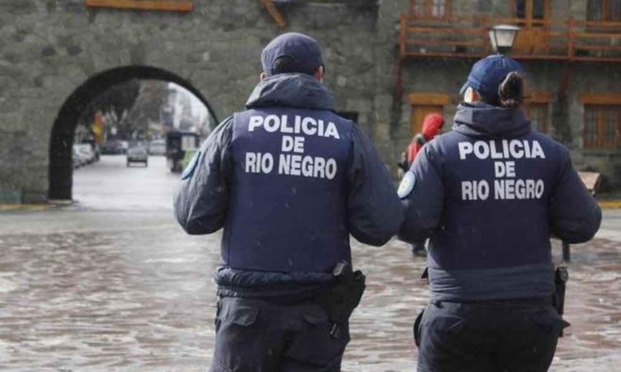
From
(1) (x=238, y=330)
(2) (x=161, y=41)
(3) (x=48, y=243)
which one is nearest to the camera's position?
(1) (x=238, y=330)

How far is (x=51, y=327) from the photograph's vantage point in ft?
33.7

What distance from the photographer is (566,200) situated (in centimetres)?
516

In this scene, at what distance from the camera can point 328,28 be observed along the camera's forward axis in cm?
2967

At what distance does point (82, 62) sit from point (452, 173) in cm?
2525

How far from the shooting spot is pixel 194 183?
5008mm

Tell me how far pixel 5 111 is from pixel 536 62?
1169cm

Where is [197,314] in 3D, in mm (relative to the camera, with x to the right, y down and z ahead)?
(-914, 1034, 11109)

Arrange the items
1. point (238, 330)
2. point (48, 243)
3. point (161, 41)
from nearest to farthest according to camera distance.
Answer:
point (238, 330)
point (48, 243)
point (161, 41)

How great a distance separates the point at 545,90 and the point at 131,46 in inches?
363

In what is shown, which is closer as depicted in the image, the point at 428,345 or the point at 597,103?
the point at 428,345

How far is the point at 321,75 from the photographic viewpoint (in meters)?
5.20

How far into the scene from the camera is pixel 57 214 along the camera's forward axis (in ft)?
86.7

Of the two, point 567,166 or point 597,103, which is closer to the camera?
point 567,166

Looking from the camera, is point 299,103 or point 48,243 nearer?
point 299,103

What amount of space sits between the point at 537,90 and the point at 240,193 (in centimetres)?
2644

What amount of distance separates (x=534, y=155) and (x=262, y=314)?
120cm

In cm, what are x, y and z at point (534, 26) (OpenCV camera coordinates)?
(498, -354, 3064)

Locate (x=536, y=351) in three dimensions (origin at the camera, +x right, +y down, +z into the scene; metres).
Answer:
(0.81, 0.59, 4.95)

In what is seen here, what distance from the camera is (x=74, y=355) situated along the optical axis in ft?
29.4

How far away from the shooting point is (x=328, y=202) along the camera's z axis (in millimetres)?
4918

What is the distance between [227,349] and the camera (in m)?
4.85

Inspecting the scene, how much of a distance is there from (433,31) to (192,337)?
2095 centimetres
